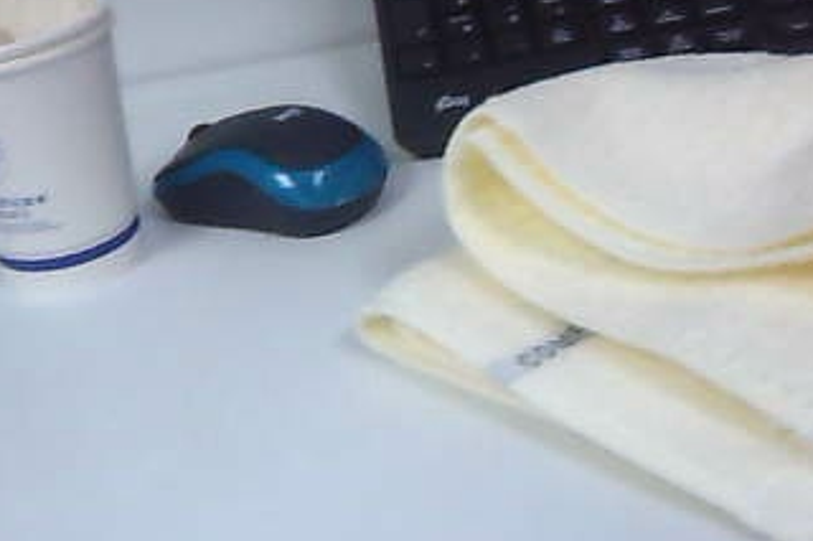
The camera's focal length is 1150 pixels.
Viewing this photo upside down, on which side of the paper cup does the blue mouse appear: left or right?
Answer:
left
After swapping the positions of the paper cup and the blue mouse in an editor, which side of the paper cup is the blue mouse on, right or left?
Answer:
left
